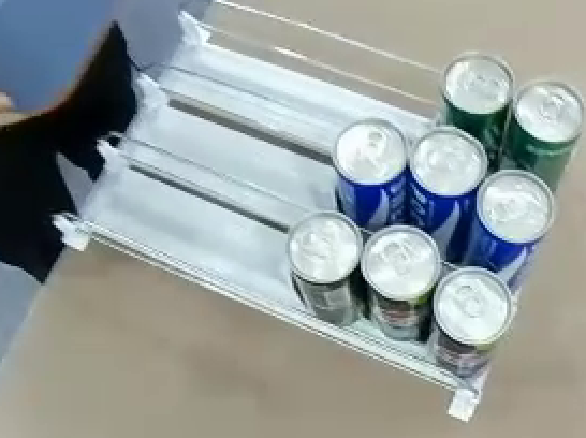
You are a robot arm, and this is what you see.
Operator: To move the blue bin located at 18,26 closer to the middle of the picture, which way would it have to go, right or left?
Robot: Right
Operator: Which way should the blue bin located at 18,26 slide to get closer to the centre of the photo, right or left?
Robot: Right
